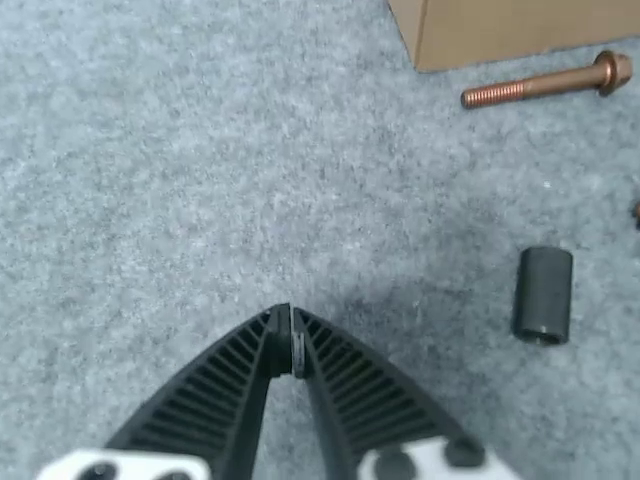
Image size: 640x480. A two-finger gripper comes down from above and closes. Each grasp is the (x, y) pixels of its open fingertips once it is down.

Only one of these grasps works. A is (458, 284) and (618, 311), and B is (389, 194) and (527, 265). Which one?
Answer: A

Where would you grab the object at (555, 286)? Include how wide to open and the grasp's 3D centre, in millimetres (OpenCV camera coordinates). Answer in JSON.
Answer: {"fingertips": [[481, 287], [594, 311]], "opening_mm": 40, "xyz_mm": [82, 22, 171]}

